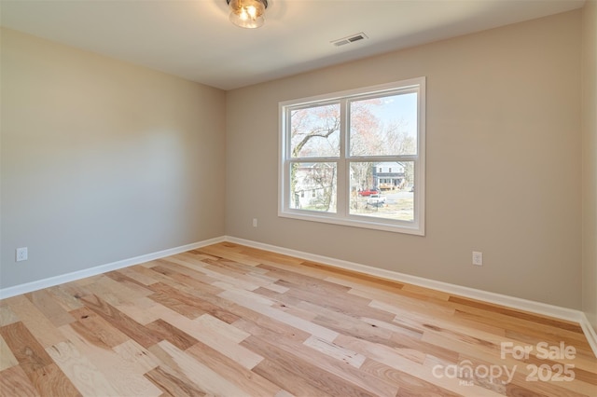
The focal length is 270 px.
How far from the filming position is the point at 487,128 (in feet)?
8.13

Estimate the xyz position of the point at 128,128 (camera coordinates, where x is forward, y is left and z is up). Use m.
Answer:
(3.37, 2.11, 0.87)

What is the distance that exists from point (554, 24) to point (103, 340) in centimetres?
423

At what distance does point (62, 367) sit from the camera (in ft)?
5.37

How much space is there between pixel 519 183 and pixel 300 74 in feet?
9.03

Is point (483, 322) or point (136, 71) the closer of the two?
point (483, 322)

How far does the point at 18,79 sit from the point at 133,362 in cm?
284

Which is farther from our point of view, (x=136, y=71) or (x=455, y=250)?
(x=136, y=71)

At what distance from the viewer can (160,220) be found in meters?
3.76

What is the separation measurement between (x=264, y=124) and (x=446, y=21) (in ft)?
8.25

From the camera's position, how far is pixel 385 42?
272 centimetres

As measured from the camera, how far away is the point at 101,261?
10.4 ft

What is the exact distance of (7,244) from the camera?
8.45ft

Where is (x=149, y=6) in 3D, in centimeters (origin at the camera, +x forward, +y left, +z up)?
(218, 120, 154)

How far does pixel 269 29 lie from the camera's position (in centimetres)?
250

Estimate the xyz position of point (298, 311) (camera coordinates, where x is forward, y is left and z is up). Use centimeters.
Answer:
(233, 0, -97)

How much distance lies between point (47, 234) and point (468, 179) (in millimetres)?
4254

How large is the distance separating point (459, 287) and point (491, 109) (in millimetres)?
1695

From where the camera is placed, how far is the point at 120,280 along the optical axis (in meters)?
2.94

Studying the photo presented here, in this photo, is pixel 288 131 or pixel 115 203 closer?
pixel 115 203

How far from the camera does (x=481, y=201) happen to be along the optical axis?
252 centimetres

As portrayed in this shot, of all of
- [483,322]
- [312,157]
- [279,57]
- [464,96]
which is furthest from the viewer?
[312,157]

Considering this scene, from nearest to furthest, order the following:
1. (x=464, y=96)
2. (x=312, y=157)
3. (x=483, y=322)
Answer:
(x=483, y=322), (x=464, y=96), (x=312, y=157)
